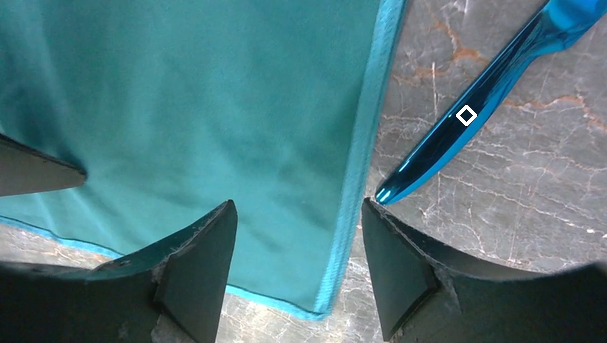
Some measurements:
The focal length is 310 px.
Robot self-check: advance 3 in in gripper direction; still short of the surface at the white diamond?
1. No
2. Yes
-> 1. No
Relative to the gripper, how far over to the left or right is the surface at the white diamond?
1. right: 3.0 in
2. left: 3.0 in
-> 1. right: 3.0 in
